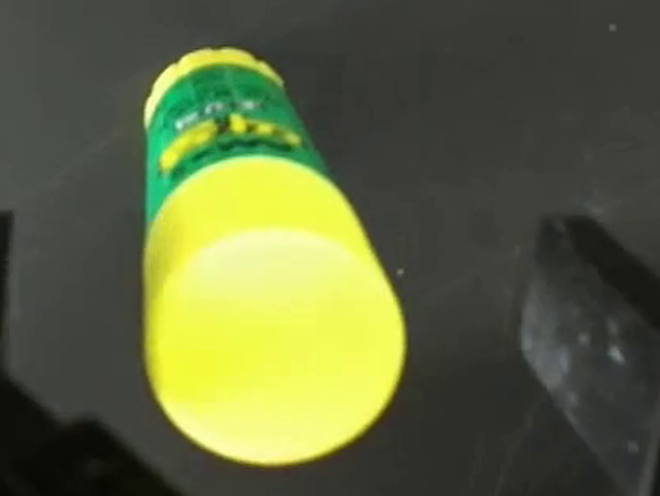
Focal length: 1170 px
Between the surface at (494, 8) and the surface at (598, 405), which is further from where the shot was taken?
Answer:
the surface at (494, 8)
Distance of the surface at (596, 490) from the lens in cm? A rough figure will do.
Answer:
29 cm
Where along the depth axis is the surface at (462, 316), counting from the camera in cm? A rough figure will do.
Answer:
27 cm
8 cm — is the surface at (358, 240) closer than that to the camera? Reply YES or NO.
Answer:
NO
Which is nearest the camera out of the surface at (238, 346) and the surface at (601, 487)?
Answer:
the surface at (238, 346)
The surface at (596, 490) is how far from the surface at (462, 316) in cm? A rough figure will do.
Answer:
5 cm
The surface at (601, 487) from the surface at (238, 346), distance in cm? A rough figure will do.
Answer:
16 cm
